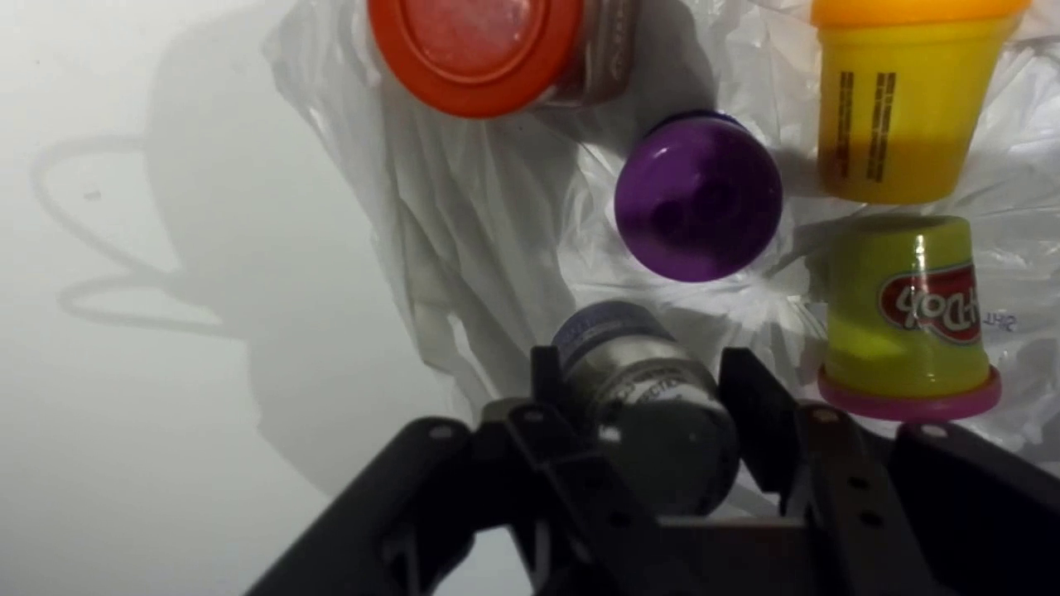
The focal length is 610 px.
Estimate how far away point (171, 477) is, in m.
0.362
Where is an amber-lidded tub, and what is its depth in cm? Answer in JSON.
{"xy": [910, 107], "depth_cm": 15.9}
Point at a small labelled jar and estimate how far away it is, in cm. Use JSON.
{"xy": [651, 405], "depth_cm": 13.6}
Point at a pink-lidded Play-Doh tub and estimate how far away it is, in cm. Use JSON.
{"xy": [910, 319], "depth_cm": 18.3}
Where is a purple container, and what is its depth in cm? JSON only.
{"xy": [698, 199], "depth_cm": 16.7}
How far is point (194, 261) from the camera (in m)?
0.296
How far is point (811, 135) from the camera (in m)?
0.204
